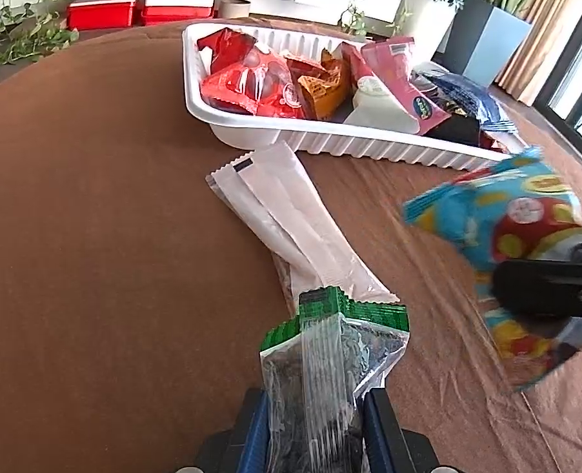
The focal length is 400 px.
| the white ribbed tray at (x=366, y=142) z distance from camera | 235mm |
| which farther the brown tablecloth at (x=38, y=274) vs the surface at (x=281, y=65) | the surface at (x=281, y=65) |
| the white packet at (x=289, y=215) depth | 179mm |
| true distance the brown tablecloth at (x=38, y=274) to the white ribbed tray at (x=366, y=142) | 190mm |
